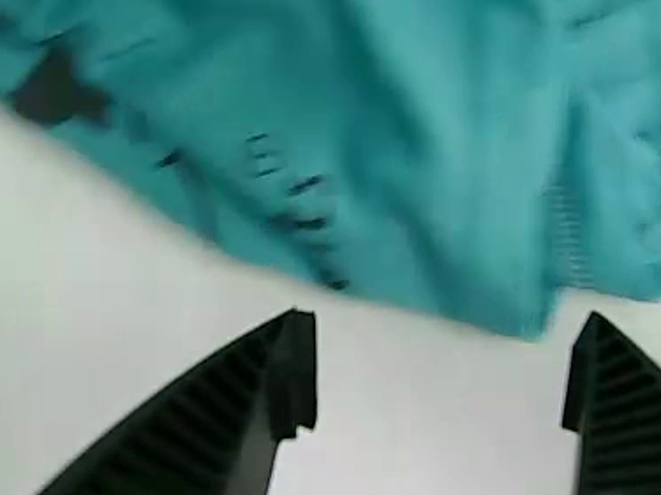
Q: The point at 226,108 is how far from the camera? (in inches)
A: 8.3 in.
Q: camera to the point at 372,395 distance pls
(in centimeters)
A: 23.8 cm.
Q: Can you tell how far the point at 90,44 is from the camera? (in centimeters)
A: 21.4 cm.
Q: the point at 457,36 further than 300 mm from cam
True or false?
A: False.
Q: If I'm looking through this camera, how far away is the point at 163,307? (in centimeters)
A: 25.4 cm.
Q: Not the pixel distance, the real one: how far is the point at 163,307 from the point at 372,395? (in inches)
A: 2.8 in.
